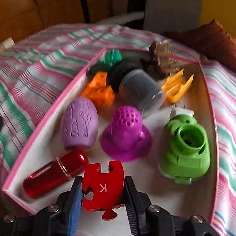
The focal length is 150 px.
how far away is the grey jar @ 140,90 from the camera in this shot -> around 168 mm
Next, the distance between the red cylinder @ 55,175 and the grey jar @ 140,90. -> around 127 mm
Looking at this photo, what's the depth of the surface at 104,197? -> around 95 mm
is the pink-rimmed white tray @ 48,126 more distant from the lens than the red cylinder @ 55,175 -> yes
please estimate depth for the surface at 25,102 -> around 236 mm
I'm trying to tell which is farther from the camera, the surface at 206,217 or the surface at 103,156. -> the surface at 103,156
Would the surface at 116,211 be more than 150 mm from the camera in this shot? -> no
How far is the surface at 199,141 from me, looking through this camera? -> around 121 mm
